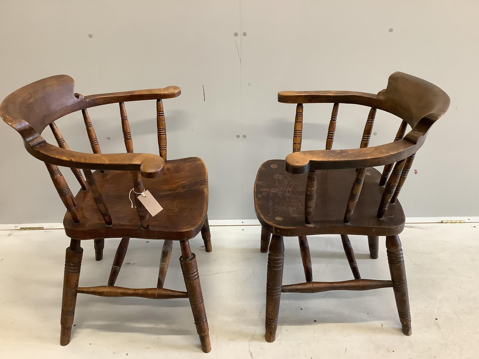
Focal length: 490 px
Tell me the distance from the viewpoint to the chair arm rest near (350, 157). (in feet) 4.2
Distance of the front chair leg near (195, 294) from the lens, in feet? 5.0
How far from the camera would you say the spot at (451, 307) is, in feet? 5.6
distance camera the spot at (373, 200)
(in feet) 5.1
How far from the camera would you say the spot at (366, 41) is, in feet? 5.9
What distance is the spot at (341, 189) from the camera at, in feet? 5.3
I want to know how far the spot at (341, 189) is from the front chair leg near (195, 294). (in feet) 1.9
